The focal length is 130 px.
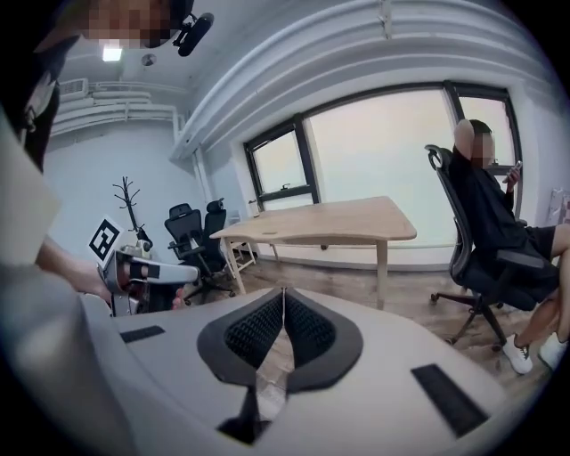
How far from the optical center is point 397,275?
3.350 feet

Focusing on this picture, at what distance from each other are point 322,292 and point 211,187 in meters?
2.200

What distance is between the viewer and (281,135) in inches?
56.88

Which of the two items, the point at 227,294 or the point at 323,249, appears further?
the point at 323,249

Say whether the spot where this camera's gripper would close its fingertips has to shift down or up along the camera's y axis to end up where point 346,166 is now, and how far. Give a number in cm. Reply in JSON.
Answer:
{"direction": "up", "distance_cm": 64.5}

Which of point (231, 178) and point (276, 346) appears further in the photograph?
point (231, 178)

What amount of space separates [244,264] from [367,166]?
6.631 ft

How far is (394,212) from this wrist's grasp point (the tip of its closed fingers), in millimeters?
734

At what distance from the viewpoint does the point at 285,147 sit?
1.509m

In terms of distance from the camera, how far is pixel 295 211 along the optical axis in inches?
46.52

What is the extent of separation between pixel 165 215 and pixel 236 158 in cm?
138.0

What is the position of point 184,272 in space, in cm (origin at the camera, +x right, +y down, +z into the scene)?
(-13.7, 6.6, 15.1)

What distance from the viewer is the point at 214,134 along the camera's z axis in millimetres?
1514

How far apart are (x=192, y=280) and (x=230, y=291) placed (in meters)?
1.545

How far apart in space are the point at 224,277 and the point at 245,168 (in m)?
1.552

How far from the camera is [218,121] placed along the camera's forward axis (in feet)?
4.055

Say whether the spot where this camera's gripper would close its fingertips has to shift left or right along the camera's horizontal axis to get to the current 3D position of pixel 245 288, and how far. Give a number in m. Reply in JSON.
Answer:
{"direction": "left", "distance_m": 0.478}

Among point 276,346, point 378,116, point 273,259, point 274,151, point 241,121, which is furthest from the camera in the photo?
point 273,259

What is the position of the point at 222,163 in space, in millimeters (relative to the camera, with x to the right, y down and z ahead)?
(-937, -887, 1760)

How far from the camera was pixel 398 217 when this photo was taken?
1.662 feet

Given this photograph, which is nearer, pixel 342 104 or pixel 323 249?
pixel 342 104

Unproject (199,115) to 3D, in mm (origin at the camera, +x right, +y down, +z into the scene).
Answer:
(-873, -1099, 997)

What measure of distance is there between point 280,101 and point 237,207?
1443mm

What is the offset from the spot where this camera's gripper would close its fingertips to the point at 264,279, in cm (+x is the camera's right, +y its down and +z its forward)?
(-25.7, 61.4, 145.8)

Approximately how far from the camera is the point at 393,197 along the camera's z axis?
1.128 meters

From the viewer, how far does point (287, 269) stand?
1.675 m

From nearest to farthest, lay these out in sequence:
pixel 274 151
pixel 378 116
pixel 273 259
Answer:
pixel 378 116
pixel 274 151
pixel 273 259
